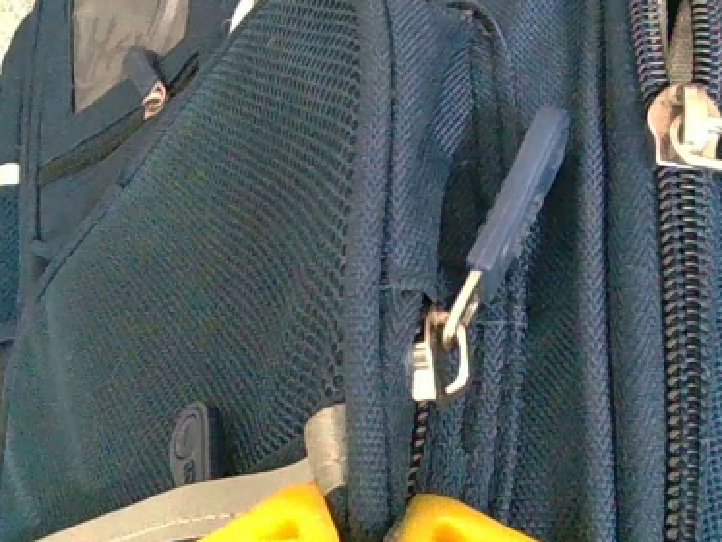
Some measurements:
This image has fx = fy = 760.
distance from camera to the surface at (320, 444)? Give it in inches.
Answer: Its depth is about 3.7 in.
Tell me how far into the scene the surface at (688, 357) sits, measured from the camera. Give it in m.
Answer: The camera is 0.096 m from the surface at (688, 357).
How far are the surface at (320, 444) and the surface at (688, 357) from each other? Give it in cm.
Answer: 4.8 cm
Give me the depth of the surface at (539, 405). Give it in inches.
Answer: Looks like 4.2 in.
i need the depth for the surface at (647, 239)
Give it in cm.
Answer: Estimated at 10.1 cm.
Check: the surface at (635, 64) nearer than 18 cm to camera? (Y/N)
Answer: Y.
